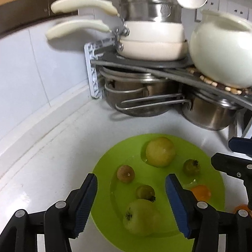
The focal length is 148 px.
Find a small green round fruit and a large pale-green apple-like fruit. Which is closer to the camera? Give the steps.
Small green round fruit: pixel (145, 192), depth ≈ 19.6 cm
Large pale-green apple-like fruit: pixel (139, 217), depth ≈ 15.4 cm
Compare the depths: 15.4 < 19.6
Closer to the camera: large pale-green apple-like fruit
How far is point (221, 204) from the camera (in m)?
0.182
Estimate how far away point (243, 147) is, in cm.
13.5
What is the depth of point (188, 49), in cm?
26.4
